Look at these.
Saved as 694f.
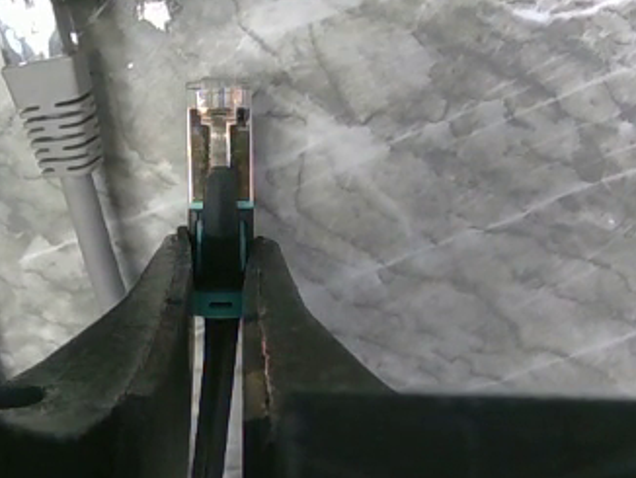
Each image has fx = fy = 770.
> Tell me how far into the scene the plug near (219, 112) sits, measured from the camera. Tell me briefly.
The depth of the plug near (219, 112) is 135 mm.
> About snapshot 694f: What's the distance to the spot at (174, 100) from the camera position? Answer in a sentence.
The distance between the lens and the spot at (174, 100) is 145 mm.
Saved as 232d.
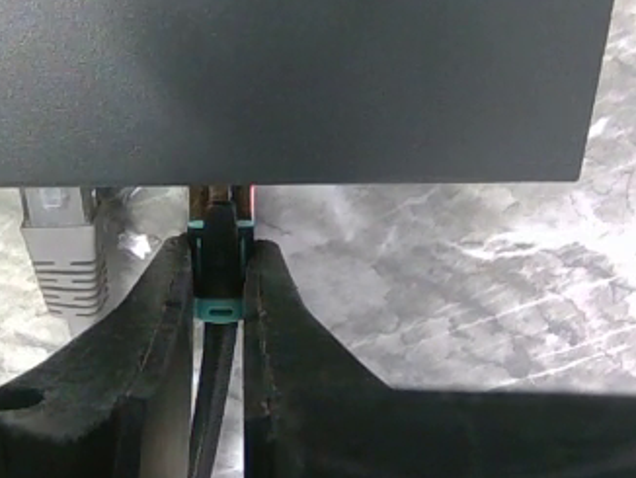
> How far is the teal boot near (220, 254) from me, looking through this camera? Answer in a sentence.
The depth at the teal boot near (220, 254) is 132 mm.
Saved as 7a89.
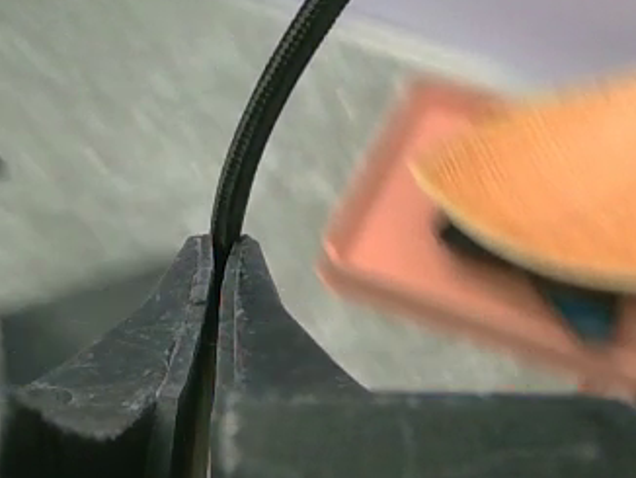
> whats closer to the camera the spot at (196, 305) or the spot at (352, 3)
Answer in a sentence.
Between the spot at (196, 305) and the spot at (352, 3), the lens is nearest to the spot at (196, 305).
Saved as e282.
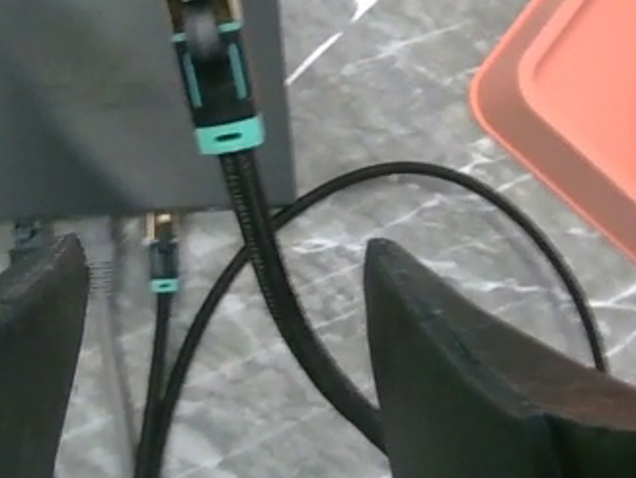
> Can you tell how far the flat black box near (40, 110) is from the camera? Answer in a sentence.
From the viewpoint of this photo, the flat black box near (40, 110) is 304 mm away.
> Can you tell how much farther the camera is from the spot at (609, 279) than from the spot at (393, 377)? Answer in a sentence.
Along the optical axis, the spot at (609, 279) is offset behind the spot at (393, 377) by 289 mm.
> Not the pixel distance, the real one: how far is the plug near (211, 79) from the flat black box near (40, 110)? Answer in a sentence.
In the real scene, the plug near (211, 79) and the flat black box near (40, 110) are separated by 202 mm, point to point.
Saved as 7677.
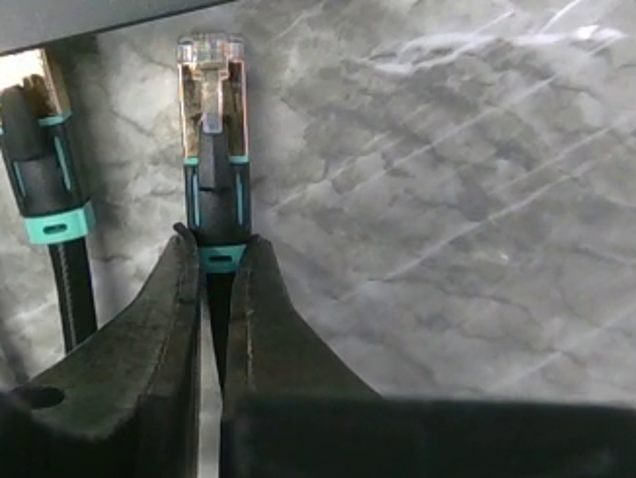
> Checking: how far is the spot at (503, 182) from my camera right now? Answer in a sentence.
From where the picture was taken, the spot at (503, 182) is about 152 mm away.
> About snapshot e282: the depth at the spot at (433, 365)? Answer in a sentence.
The estimated depth of the spot at (433, 365) from the camera is 92 mm.
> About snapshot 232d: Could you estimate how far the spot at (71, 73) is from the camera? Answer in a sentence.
The range from the camera to the spot at (71, 73) is 111 mm.
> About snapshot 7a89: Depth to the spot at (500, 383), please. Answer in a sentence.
Relative to the camera, the spot at (500, 383) sits at a depth of 591 mm.
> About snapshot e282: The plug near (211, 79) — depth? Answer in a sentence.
The estimated depth of the plug near (211, 79) from the camera is 129 mm.
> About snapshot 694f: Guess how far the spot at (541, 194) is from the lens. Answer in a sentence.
Measured from the camera, the spot at (541, 194) is 154 mm away.
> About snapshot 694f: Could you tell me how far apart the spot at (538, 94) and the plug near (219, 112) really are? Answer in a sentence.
The straight-line distance between the spot at (538, 94) and the plug near (219, 112) is 60 mm.
